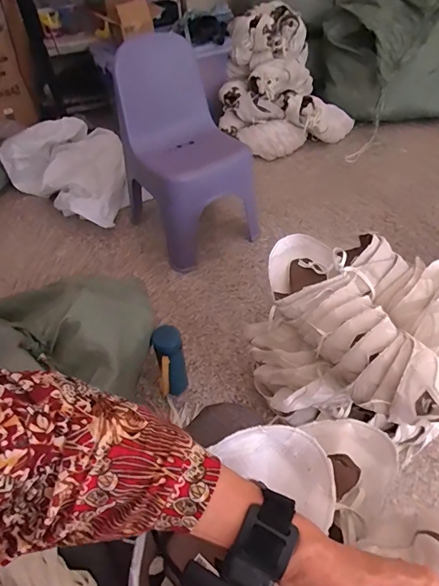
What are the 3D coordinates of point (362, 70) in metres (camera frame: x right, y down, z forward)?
(0.621, -0.968, 1.680)

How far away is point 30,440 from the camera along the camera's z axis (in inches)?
9.33

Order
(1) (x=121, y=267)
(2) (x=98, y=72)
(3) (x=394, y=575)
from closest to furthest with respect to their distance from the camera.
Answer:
1. (3) (x=394, y=575)
2. (1) (x=121, y=267)
3. (2) (x=98, y=72)

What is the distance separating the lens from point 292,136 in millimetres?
1627

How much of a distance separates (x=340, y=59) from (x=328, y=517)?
1905mm

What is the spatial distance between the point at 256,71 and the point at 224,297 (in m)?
1.035

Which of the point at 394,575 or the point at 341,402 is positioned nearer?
the point at 394,575

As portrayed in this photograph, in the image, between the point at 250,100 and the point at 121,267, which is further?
the point at 250,100

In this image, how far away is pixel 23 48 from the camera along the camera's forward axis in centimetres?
134.3

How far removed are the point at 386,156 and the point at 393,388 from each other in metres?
1.345

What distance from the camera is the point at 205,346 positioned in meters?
1.063

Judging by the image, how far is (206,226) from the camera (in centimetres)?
141.5

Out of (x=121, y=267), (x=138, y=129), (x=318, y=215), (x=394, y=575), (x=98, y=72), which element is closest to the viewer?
(x=394, y=575)

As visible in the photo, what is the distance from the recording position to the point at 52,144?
1.376 metres

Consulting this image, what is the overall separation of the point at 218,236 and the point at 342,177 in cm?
59.7

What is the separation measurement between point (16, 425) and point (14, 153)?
1.346 meters

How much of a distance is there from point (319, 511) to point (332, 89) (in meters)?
1.899

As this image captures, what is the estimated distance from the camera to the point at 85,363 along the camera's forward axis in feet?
2.343

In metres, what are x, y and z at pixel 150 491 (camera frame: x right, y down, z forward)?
(-0.046, 0.132, 0.258)

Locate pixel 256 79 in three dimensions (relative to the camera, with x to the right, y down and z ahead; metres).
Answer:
(0.153, -0.883, 1.600)

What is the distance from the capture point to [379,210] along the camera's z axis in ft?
4.654

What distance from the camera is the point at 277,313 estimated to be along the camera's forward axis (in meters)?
0.812

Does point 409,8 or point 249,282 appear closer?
point 249,282
